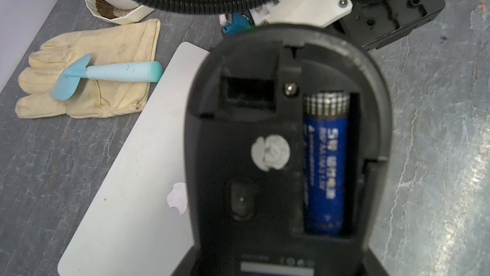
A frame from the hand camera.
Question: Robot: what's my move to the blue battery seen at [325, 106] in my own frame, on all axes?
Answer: Right 14 mm, up 62 mm, back 4 mm.

